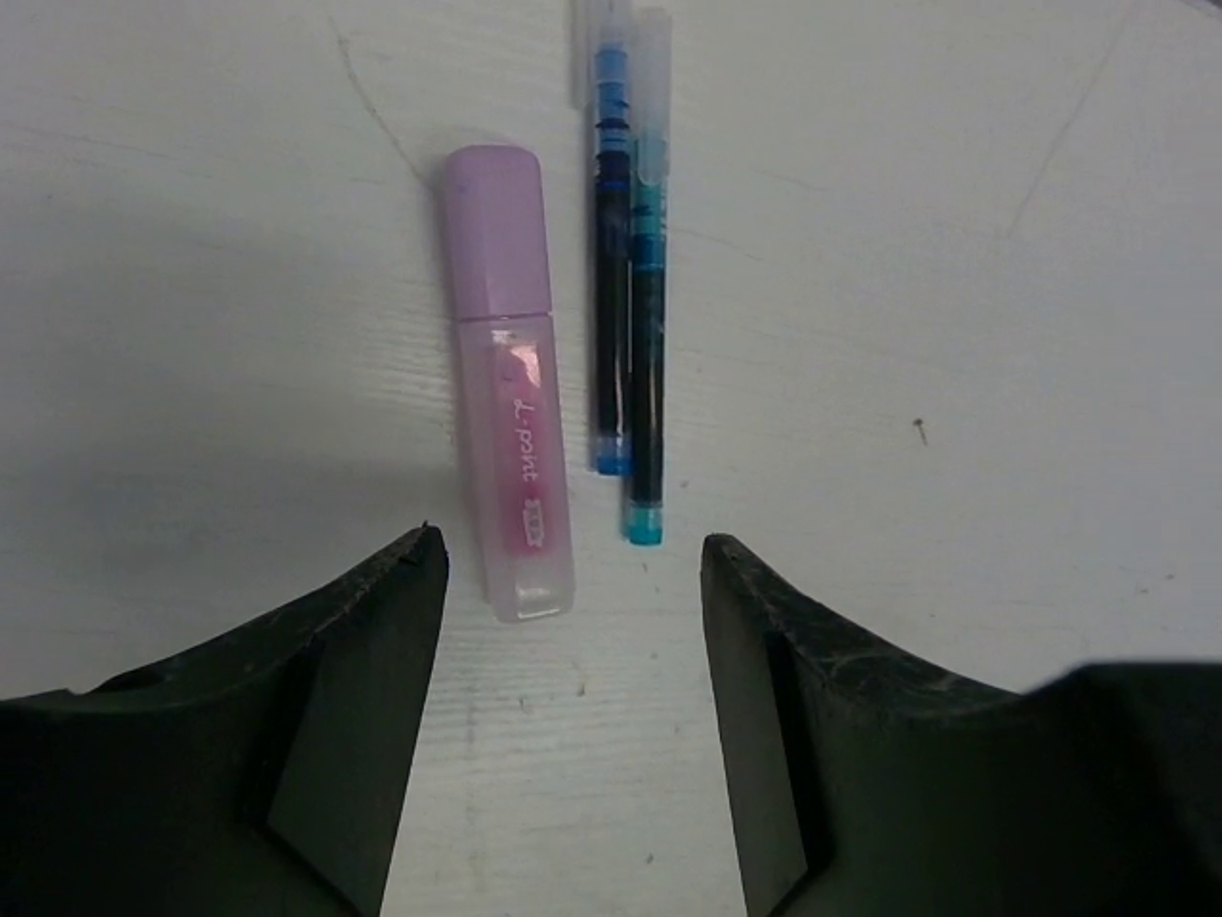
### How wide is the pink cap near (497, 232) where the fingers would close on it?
0.026 metres.

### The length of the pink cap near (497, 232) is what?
0.042 metres.

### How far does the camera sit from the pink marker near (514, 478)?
0.189 metres.

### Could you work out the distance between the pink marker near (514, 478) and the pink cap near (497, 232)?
0.061 metres.

